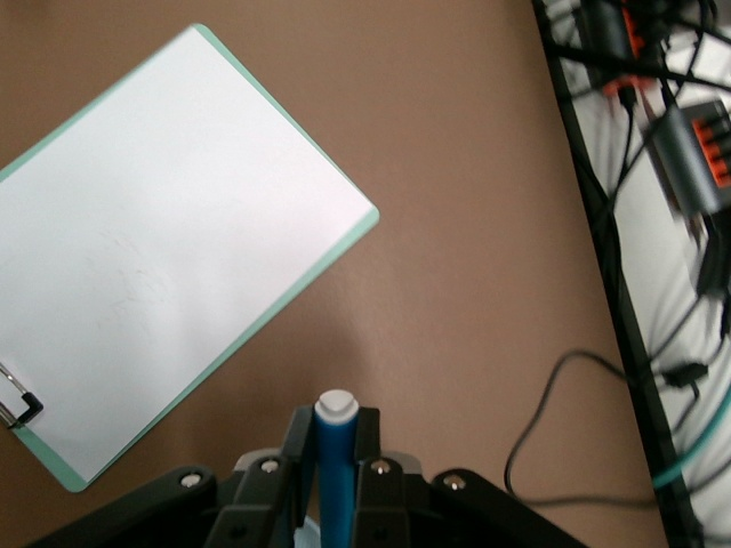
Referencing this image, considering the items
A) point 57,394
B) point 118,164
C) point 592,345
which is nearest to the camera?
point 57,394

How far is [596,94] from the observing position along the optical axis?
38.7 cm

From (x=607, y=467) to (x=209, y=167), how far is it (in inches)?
15.83

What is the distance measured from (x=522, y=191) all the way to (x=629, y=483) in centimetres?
25.6

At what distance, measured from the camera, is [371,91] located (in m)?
0.371

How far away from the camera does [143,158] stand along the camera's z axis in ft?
1.132

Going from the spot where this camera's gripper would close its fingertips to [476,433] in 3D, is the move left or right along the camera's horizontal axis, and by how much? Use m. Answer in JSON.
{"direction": "right", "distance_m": 0.097}

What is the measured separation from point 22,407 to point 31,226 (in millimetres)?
133

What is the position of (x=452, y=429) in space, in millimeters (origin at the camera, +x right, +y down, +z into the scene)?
(67, 122, 348)

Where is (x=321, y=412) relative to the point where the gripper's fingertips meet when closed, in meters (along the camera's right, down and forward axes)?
(-0.005, -0.014, -0.015)

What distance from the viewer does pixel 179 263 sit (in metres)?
0.340

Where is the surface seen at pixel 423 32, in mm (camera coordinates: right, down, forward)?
(48, -212, 381)

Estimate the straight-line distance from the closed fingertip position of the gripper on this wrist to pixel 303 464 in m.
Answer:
0.036

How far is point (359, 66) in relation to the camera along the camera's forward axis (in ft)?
1.222

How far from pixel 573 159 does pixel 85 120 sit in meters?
0.406

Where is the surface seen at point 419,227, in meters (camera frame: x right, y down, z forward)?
(0.042, -0.039, 0.363)

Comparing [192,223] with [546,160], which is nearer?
[192,223]

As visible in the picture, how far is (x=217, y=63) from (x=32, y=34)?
144 millimetres

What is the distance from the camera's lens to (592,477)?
1.164 feet

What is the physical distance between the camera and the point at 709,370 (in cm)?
37.1

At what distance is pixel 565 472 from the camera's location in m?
0.353

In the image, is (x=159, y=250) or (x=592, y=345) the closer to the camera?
(x=159, y=250)

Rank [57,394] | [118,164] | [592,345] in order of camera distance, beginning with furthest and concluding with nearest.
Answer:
[592,345] > [118,164] > [57,394]

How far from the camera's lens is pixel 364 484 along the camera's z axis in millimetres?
111

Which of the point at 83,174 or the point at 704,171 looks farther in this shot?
the point at 704,171

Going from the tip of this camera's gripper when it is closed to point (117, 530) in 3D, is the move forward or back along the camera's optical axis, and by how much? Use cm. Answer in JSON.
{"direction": "back", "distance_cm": 7.0}

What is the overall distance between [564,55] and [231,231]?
327 mm
